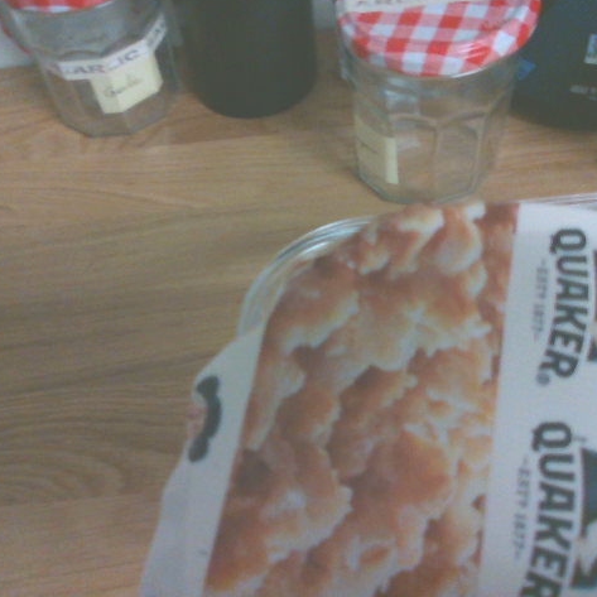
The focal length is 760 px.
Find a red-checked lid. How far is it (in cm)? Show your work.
Pixel: (410, 32)
Edge pixels: (342, 33), (530, 33)
Size in the image = 530 - 342 = 188 px
Real size ≈ 7.9 cm
Distance from the camera = focal length · real size / size in the image = 760 · 7.9 / 188 = 31.9 cm
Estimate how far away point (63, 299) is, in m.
0.36
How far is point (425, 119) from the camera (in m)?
0.34
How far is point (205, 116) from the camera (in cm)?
42.9
